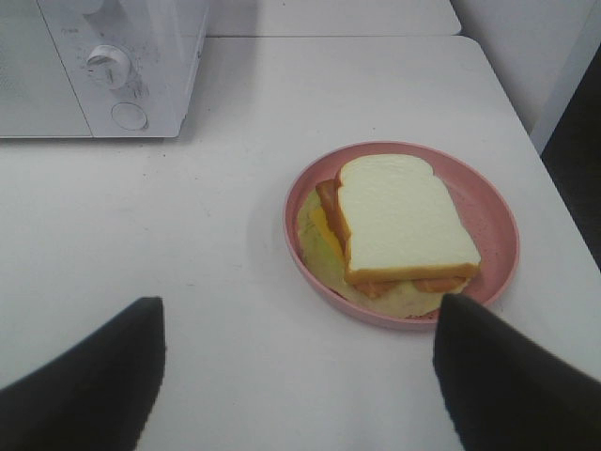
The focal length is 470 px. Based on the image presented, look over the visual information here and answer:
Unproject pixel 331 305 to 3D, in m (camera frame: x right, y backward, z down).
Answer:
(0.027, -0.399, 0.084)

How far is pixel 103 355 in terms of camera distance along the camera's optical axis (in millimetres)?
86

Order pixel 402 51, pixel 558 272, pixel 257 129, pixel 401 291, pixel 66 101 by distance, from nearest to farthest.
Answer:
pixel 401 291 → pixel 558 272 → pixel 66 101 → pixel 257 129 → pixel 402 51

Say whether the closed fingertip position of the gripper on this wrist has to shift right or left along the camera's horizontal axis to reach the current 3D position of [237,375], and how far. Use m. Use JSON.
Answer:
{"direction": "left", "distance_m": 0.048}

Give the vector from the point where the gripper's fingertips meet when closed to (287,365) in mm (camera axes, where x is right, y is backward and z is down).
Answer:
(-10, -245, 91)

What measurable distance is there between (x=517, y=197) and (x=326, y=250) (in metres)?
0.218

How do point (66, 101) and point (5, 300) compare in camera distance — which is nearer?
point (5, 300)

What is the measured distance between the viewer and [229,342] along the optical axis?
37.8 cm

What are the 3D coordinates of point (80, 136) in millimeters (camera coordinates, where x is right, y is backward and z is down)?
(-240, -516, -77)

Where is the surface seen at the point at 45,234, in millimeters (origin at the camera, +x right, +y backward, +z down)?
(-242, -450, 26)

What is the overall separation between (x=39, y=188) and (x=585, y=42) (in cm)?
59.1

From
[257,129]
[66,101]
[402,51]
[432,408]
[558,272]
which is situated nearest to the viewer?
[432,408]

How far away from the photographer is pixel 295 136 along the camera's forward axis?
546mm

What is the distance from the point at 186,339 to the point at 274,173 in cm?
20.2

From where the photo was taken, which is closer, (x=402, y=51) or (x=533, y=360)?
(x=533, y=360)

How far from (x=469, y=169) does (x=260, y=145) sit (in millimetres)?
226

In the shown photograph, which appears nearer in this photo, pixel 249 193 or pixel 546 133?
pixel 249 193

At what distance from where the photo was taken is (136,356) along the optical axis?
9.9cm

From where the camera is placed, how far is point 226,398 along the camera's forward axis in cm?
34.9

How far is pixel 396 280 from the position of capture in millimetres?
386

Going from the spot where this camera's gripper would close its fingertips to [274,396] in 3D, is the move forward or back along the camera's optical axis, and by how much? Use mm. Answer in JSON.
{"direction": "forward", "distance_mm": 229}

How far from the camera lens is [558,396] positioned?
74 millimetres

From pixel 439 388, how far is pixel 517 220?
19.9 cm

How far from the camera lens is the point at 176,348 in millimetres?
375

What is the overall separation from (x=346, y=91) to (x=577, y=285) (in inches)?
13.47

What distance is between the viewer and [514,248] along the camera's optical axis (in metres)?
0.411

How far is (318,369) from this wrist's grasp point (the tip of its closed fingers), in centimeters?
26.1
